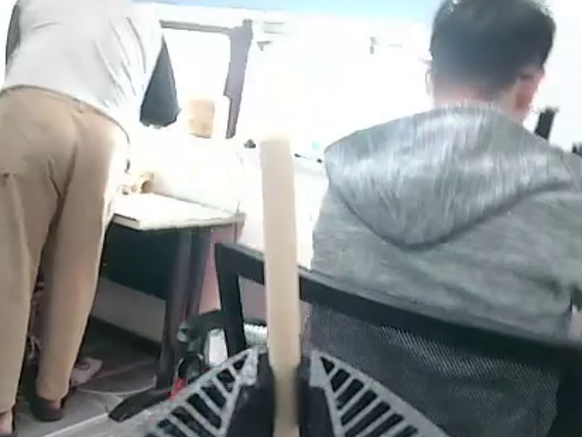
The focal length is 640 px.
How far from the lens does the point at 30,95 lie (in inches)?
67.98

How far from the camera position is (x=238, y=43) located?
249.2 cm

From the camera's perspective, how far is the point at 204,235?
2.369 meters

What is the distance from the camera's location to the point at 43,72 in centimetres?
177.4

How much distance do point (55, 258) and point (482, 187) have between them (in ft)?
4.845

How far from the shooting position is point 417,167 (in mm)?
741

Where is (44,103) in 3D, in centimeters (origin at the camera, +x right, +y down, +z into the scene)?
(-63.8, -29.5, 173.5)

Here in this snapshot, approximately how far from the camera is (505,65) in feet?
2.652

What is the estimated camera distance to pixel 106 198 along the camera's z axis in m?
1.877

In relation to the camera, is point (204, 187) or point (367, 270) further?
point (204, 187)

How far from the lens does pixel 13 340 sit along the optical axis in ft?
5.947

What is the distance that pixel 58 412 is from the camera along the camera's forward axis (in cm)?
201.6

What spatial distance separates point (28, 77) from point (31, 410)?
39.83 inches

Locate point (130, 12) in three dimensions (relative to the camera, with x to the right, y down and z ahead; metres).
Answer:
(-0.459, -0.591, 1.924)

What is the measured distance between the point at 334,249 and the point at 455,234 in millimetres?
167

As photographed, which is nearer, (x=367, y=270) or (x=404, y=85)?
(x=367, y=270)

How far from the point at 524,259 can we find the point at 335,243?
0.240 m

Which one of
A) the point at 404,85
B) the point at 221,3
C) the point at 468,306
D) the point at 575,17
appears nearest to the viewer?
the point at 468,306

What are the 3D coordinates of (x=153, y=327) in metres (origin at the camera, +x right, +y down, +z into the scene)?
(-0.541, 0.429, 2.538)

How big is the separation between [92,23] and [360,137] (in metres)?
1.288

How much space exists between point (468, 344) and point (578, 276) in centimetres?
15.6

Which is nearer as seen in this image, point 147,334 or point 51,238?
point 51,238

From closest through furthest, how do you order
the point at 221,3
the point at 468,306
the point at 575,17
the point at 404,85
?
the point at 468,306 < the point at 575,17 < the point at 404,85 < the point at 221,3
